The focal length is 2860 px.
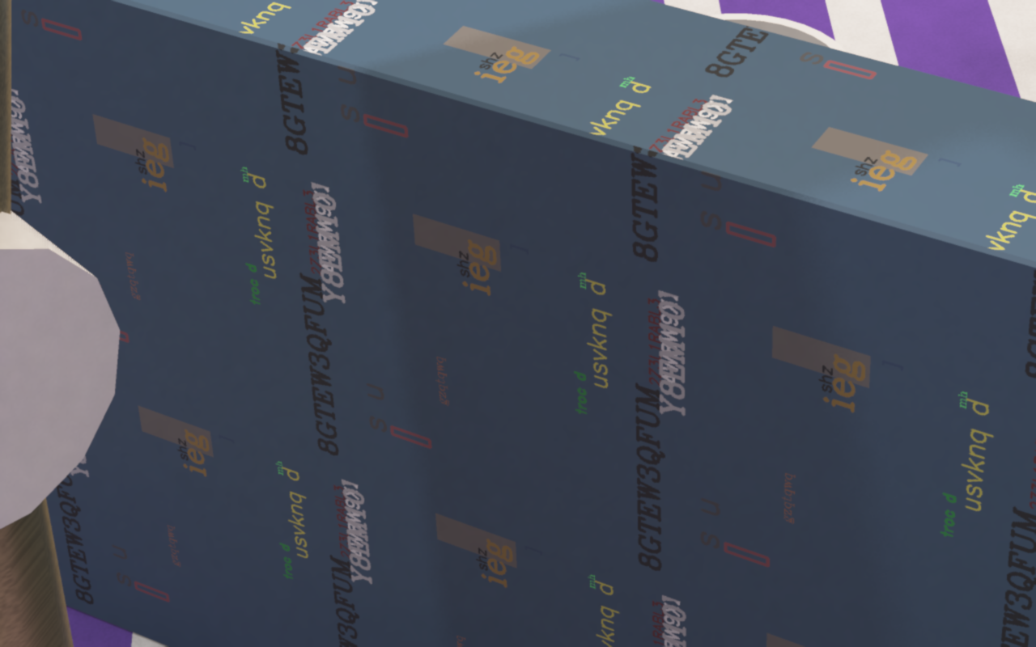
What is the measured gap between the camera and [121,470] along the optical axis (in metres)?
0.705

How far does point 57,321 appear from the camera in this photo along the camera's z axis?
0.528 m

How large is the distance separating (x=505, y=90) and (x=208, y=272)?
0.103m

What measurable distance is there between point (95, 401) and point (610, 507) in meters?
0.129

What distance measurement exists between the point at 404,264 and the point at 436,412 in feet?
0.128

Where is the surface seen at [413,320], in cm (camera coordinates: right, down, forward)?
(-2.3, -0.1, 61.9)

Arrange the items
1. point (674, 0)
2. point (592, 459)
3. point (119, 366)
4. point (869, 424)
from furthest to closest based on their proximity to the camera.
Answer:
point (674, 0)
point (119, 366)
point (592, 459)
point (869, 424)

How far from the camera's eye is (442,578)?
0.664 meters

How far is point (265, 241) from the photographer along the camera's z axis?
63.0cm

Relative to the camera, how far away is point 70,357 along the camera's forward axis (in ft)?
1.754

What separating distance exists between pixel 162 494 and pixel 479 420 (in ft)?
0.366

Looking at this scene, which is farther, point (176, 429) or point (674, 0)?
point (674, 0)

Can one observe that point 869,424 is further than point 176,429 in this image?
No

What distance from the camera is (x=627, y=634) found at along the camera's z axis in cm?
64.1

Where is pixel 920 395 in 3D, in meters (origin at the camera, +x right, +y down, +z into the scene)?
(0.078, 0.014, 0.556)

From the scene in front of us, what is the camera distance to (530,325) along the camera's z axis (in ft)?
1.972

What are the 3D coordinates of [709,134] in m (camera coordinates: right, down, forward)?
(0.038, -0.037, 0.561)

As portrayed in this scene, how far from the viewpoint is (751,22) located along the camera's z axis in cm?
80.1

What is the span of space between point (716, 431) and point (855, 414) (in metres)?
0.035

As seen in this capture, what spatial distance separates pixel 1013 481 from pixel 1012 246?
0.053m

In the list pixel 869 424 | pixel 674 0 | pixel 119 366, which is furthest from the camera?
pixel 674 0

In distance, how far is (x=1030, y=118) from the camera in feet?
1.840

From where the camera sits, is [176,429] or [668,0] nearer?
[176,429]
